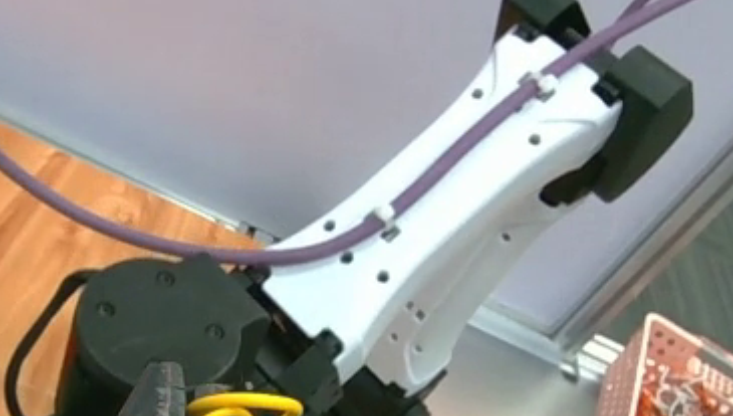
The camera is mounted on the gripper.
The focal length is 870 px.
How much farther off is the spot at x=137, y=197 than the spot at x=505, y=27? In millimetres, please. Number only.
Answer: 420
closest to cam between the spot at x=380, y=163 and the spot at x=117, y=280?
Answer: spot at x=117, y=280
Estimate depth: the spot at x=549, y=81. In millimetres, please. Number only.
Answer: 416
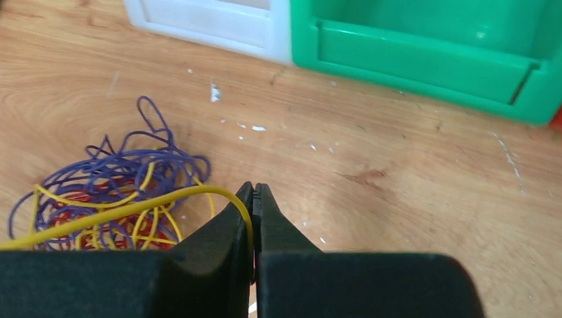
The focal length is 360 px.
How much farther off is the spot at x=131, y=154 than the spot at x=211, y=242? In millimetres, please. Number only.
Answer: 129
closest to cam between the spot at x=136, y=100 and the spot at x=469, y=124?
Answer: spot at x=469, y=124
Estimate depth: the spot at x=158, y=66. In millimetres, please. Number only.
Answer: 262
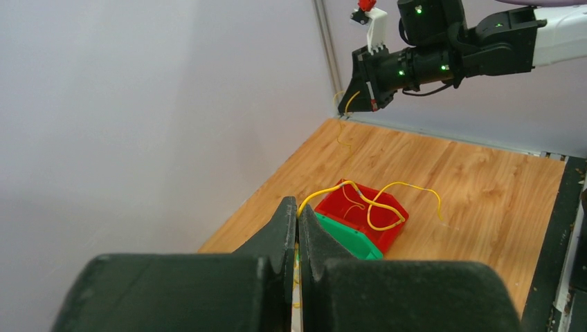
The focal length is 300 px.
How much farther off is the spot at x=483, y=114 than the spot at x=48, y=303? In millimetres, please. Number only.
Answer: 253
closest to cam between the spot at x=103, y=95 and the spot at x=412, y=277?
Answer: spot at x=412, y=277
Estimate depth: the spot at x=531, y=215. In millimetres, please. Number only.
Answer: 634
